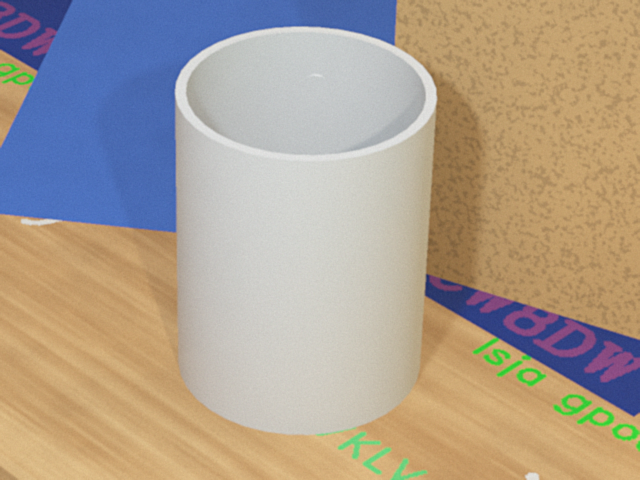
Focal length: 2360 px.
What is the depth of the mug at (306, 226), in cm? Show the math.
Physical size ≈ 12.3 cm
Opposite edges: (306, 27), (306, 434)
Size in the image = 434 - 27 = 407 px
Depth = focal length × physical size / size in the image = 2360 × 12.3 / 407 = 71.3 cm
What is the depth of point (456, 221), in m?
0.77
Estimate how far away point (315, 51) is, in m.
0.72
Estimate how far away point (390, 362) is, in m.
0.71
